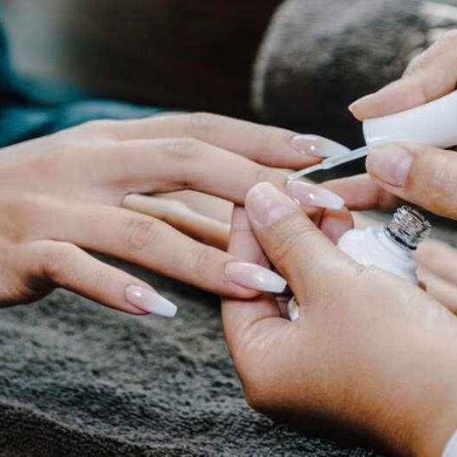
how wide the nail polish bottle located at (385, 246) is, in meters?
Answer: 0.023 m
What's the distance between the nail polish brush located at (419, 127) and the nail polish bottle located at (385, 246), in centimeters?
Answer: 4.1 cm
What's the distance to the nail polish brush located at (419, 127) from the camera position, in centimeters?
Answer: 42.1 cm
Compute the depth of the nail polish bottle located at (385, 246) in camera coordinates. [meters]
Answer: 0.424 m
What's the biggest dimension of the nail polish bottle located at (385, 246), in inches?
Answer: 2.2 in
